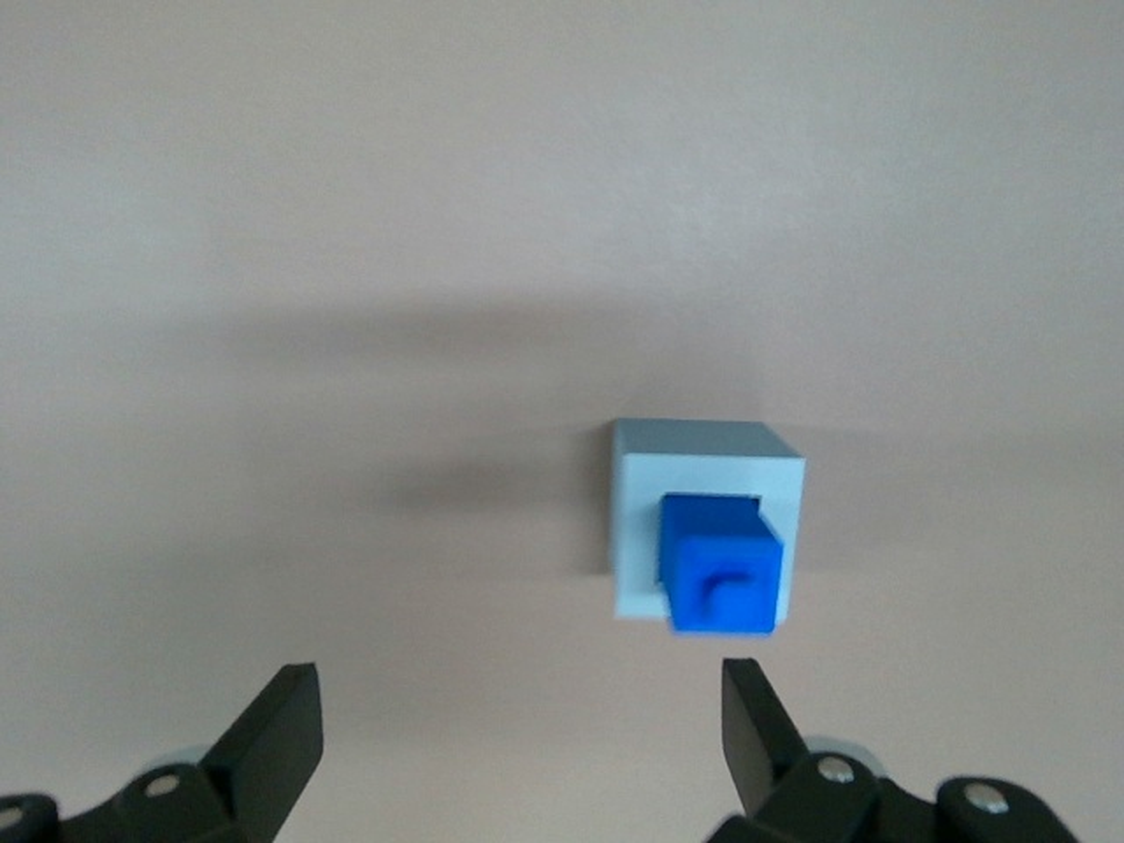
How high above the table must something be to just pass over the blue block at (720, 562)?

14.3 cm.

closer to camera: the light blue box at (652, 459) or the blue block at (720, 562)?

The blue block.

